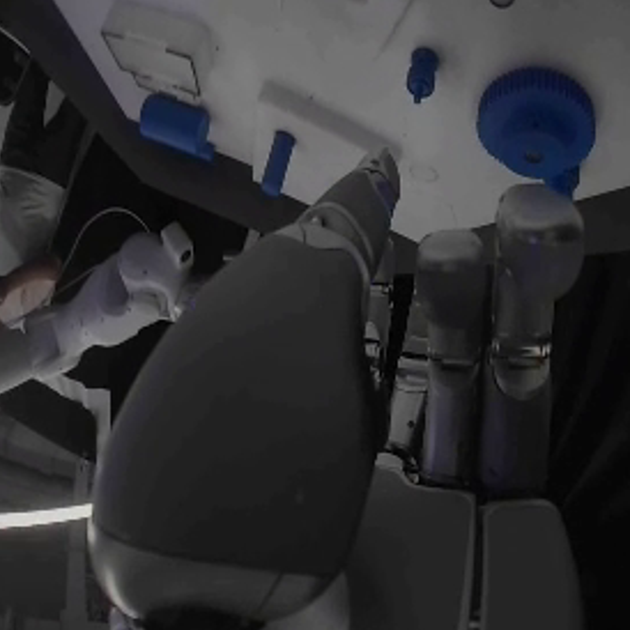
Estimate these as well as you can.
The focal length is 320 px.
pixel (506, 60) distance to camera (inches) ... 4
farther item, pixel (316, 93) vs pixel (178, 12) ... pixel (316, 93)
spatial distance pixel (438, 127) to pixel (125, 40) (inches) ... 8
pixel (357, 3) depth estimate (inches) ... 4
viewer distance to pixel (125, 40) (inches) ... 5
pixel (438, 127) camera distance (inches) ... 7
